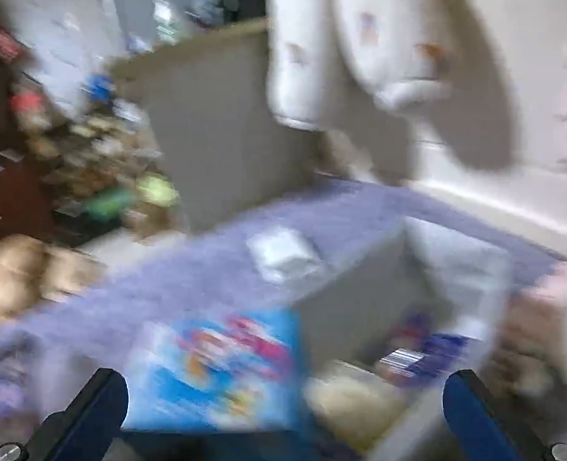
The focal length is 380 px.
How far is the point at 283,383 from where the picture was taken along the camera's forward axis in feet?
0.55

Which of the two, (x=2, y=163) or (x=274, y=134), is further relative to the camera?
(x=2, y=163)

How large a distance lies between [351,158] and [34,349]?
24.67 inches

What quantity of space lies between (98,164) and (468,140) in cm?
222.2

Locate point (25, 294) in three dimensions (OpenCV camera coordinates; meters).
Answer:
(-1.092, 0.244, 1.326)

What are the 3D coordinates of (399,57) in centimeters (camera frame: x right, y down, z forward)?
(12.9, -19.6, 38.4)

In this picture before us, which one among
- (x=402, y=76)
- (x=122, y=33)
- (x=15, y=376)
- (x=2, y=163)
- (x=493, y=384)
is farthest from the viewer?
(x=2, y=163)

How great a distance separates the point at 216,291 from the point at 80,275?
121.8 cm

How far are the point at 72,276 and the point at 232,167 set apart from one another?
1080 millimetres

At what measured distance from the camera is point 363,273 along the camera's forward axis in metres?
0.30

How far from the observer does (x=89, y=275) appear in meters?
1.46

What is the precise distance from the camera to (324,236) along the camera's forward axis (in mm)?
531

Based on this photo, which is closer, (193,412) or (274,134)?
(193,412)

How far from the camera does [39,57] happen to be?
74.13 inches

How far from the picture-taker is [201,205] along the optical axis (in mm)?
748

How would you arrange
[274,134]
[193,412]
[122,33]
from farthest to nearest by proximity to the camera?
[122,33]
[274,134]
[193,412]

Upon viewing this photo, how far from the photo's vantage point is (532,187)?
1.281ft

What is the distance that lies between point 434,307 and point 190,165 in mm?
533

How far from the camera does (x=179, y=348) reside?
0.20 m

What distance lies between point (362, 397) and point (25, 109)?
2.42 metres

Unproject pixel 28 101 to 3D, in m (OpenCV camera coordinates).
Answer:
(-1.514, -0.810, 1.815)

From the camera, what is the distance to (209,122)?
0.70 metres

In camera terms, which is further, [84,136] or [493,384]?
[84,136]
